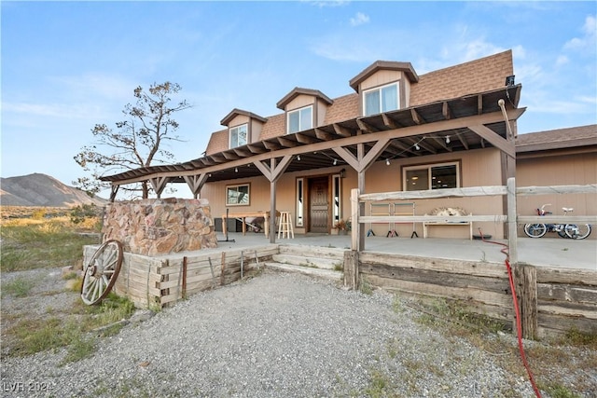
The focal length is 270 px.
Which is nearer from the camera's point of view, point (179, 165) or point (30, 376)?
point (30, 376)

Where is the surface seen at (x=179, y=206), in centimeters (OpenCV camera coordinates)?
(-226, 14, 520)

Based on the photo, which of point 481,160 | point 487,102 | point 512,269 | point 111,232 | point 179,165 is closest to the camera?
point 512,269

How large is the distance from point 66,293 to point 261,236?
4719 mm

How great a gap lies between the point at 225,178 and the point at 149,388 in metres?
9.84

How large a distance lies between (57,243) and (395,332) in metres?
12.3

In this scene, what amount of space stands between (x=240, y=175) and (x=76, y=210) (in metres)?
8.72

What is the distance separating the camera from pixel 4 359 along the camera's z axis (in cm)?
303

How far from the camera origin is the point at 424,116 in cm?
467

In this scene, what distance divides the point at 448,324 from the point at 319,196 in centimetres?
642

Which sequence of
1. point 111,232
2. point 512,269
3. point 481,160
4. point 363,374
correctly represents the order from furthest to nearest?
1. point 481,160
2. point 111,232
3. point 512,269
4. point 363,374

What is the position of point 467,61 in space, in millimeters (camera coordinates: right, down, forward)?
(3773, -3076, 6102)

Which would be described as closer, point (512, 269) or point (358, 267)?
point (512, 269)

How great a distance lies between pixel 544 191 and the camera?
2.90 meters

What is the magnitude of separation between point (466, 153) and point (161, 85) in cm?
1596

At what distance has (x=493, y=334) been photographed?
2988 mm

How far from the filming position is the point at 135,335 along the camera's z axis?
10.9ft

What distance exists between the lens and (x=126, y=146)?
15.6m

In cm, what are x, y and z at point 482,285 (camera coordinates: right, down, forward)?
(219, 103, 326)

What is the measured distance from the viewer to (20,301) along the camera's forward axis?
5.14 meters

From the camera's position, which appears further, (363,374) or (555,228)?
(555,228)

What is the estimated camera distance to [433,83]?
643 cm

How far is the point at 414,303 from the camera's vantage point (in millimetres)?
3604
